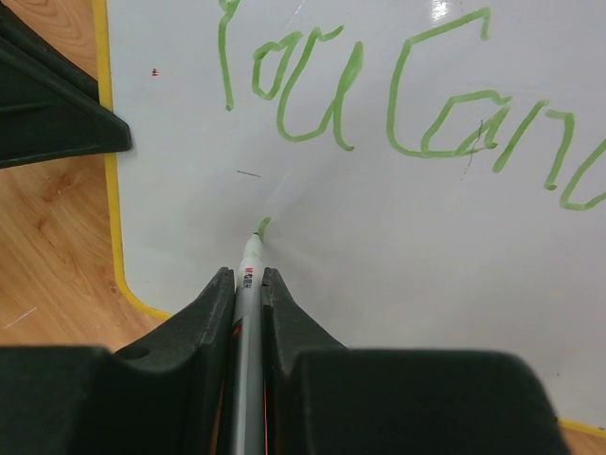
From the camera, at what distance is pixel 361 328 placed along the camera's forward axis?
0.713 feet

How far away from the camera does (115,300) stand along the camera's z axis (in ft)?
0.857

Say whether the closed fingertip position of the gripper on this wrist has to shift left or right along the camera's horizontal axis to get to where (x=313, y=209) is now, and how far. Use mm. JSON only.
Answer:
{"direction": "right", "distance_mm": 24}

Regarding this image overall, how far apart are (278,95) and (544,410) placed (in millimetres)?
147

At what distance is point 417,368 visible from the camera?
0.117 feet

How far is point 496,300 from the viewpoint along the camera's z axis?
19.7cm

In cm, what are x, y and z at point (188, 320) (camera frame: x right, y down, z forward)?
(-2.7, 2.2, 9.4)

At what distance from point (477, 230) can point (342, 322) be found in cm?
8.1

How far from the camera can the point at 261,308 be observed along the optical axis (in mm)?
121

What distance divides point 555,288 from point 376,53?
0.425 ft

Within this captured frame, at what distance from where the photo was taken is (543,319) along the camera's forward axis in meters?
0.199

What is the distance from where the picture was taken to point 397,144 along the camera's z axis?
0.166m

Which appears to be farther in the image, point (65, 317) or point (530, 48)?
point (65, 317)

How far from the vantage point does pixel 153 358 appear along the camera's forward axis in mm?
68

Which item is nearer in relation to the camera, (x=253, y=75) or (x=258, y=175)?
(x=253, y=75)

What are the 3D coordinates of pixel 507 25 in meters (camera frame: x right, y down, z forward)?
(0.068, -0.067, 0.141)

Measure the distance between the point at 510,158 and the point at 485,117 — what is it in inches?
0.79

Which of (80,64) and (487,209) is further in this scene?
(80,64)

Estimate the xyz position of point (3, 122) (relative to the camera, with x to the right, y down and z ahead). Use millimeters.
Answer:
(-129, -45, 163)

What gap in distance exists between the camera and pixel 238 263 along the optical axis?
0.682 feet

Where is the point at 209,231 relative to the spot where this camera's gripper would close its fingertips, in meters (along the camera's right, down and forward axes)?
(-0.027, -0.017, 0.053)

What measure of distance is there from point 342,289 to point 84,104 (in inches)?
5.76

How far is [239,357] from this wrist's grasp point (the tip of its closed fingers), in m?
0.050

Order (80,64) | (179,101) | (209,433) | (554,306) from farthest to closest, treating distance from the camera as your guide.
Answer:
(80,64) > (554,306) > (179,101) > (209,433)

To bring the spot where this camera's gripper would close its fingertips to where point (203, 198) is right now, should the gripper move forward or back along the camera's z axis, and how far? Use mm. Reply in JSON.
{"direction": "forward", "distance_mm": 43}

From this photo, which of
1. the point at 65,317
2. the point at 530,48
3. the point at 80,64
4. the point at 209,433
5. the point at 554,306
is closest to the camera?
the point at 209,433
